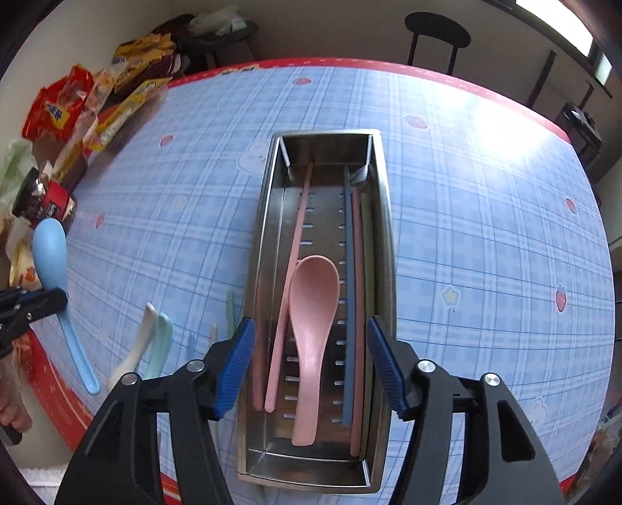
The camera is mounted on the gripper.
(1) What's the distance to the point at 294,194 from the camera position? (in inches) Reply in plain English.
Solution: 8.6 inches.
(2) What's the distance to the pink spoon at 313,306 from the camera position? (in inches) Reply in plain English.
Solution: 6.4 inches.
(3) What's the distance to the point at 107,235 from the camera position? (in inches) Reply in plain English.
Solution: 9.6 inches.
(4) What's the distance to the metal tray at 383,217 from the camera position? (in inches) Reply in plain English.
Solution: 6.2 inches.
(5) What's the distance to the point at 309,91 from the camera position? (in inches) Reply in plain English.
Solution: 10.9 inches.
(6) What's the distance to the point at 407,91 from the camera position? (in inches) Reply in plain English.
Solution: 10.3 inches.
